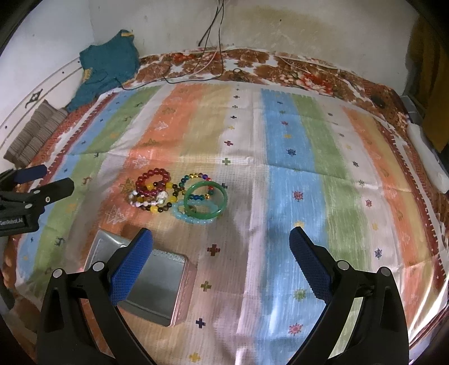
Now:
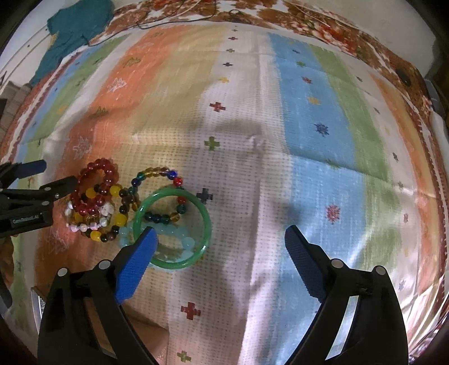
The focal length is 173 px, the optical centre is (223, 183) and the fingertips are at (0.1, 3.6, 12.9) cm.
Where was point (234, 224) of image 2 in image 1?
[239, 197]
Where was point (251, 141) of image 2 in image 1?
[246, 159]
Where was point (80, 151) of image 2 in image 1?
[139, 163]
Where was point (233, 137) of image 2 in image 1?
[237, 157]
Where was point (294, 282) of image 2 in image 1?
[277, 233]
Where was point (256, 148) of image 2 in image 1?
[250, 162]
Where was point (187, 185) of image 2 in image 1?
[214, 181]
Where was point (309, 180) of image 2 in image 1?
[280, 177]
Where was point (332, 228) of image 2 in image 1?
[298, 203]
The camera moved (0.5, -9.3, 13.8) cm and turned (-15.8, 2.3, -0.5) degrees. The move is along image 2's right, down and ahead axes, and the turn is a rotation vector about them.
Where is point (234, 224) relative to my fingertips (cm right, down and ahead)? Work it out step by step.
Match in image 1: (239, 197)
Lens distortion: small
With the camera's turn undone = (239, 197) rotated by (15.8, -2.3, 0.5) degrees = (232, 149)
Disparity in y = 149 - 224 = -75 px
Pixels from centre = 149 - 183 = -34 px
Depth = (focal length * move down - pixels from centre * move ahead) / disparity = (173 * (-9.3) - (-34) * 13.8) / (-75) = (-1608.9 - (-469.2)) / (-75) = -1139.7 / (-75) = 15.2 cm
Right of the camera = (x - centre x) * depth / focal length = (234 - 223) * 15.2 / 173 = 1.0 cm
Down from the camera = (y - centre y) * depth / focal length = (224 - 183) * 15.2 / 173 = 3.6 cm
From the fingertips = (right, down, depth) - fingertips = (1.0, 3.6, 15.2) - (0.1, 3.6, 12.9) = (0.9, 0.0, 2.3) cm
Between the fingers? no
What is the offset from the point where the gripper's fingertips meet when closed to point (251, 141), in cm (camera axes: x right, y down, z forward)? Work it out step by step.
Match in image 1: (246, 159)
Lens distortion: small
With the camera's turn undone = (246, 159) rotated by (15.8, -2.3, 0.5) degrees = (241, 108)
Disparity in y = 108 - 141 = -33 px
Pixels from centre = 108 - 183 = -75 px
Depth = (focal length * move down - pixels from centre * move ahead) / disparity = (173 * (-9.3) - (-75) * 13.8) / (-33) = (-1608.9 - (-1035)) / (-33) = -573.9 / (-33) = 17.4 cm
Right of the camera = (x - centre x) * depth / focal length = (251 - 223) * 17.4 / 173 = 2.8 cm
Down from the camera = (y - centre y) * depth / focal length = (141 - 183) * 17.4 / 173 = -4.2 cm
From the fingertips = (right, down, depth) - fingertips = (2.8, -4.2, 17.4) - (0.1, 3.6, 12.9) = (2.7, -7.8, 4.5) cm
Between the fingers? no
